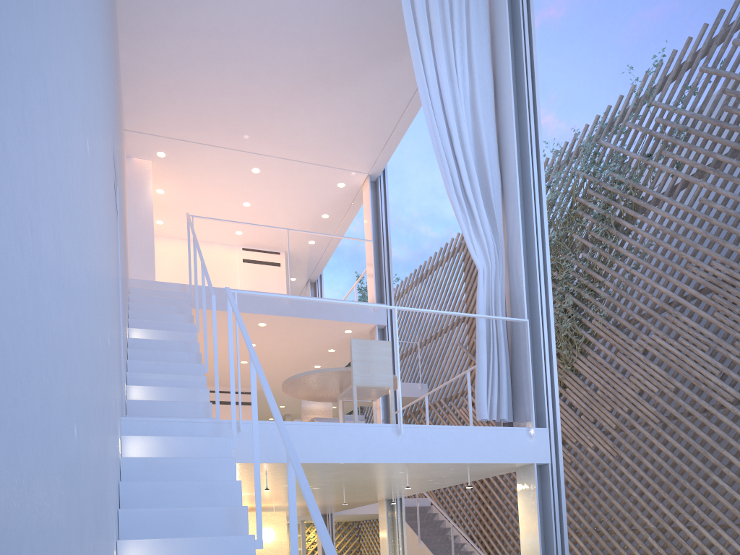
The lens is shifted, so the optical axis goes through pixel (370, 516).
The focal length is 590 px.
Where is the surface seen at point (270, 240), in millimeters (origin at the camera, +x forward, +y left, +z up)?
(5474, 915, 2544)

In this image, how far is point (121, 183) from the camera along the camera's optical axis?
3.05 meters

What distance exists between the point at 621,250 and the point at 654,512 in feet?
6.43

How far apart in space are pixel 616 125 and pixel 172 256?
379cm

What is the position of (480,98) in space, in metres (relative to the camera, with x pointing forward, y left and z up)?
(2.85, -0.53, 2.00)

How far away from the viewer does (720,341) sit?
375cm

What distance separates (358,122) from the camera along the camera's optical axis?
400 centimetres

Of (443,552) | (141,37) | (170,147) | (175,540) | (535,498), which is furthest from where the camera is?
(443,552)

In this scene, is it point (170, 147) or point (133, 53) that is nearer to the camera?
point (133, 53)

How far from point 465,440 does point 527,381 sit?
0.45 metres

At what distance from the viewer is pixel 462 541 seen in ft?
20.5

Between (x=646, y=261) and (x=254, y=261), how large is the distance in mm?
3390

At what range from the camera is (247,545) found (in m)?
1.69

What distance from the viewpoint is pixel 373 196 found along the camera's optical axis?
4.65 meters

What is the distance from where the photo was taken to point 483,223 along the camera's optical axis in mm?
2827

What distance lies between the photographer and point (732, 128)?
144 inches

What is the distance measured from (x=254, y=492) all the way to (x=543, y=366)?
1723 mm

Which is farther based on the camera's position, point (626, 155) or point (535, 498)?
point (626, 155)

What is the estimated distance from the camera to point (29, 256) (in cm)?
50

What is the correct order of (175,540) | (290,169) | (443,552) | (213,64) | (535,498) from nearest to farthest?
1. (175,540)
2. (535,498)
3. (213,64)
4. (290,169)
5. (443,552)

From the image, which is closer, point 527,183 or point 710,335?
point 527,183

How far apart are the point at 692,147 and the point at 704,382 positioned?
60.8 inches

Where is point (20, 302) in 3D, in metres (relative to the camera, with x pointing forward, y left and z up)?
(0.46, 0.27, 0.16)
